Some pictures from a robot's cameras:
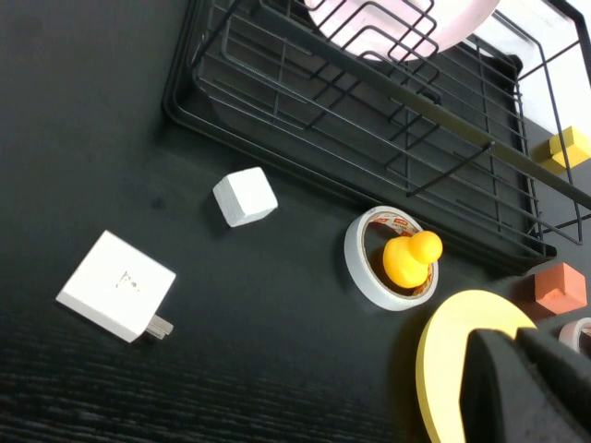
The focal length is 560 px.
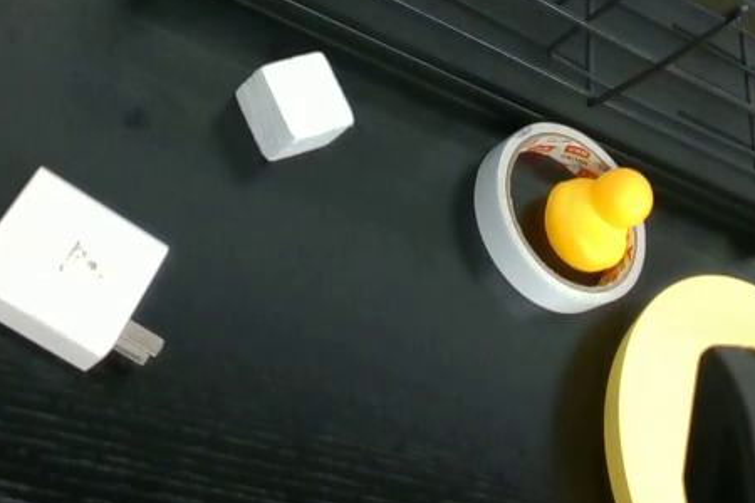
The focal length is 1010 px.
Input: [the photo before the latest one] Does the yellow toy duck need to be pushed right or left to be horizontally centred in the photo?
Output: Left
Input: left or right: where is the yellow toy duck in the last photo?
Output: Right
